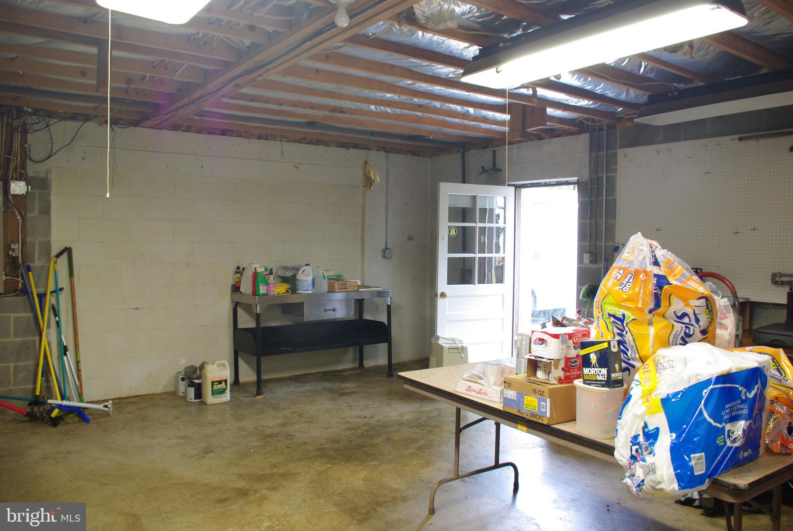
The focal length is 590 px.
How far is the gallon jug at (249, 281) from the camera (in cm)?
568.1
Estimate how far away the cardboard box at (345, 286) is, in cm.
612.8
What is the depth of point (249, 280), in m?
5.61
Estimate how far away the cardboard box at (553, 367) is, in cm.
268.9
